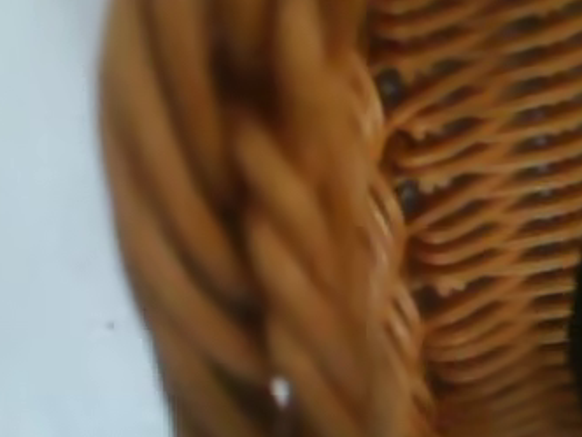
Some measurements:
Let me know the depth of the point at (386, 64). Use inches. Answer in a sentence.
Relative to the camera, the point at (386, 64) sits at a depth of 5.9 inches.

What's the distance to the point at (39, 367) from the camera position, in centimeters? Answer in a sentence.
The estimated depth of the point at (39, 367) from the camera is 17.6 centimeters.

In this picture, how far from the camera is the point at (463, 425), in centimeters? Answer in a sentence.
From the lens, the point at (463, 425) is about 18.1 centimeters away.

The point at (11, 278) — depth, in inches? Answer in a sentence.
Seen from the camera, the point at (11, 278) lies at a depth of 6.6 inches.

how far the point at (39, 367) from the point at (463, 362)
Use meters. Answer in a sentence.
In the real scene, the point at (39, 367) and the point at (463, 362) are separated by 0.080 meters, point to point.

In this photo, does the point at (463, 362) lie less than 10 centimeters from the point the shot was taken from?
No.

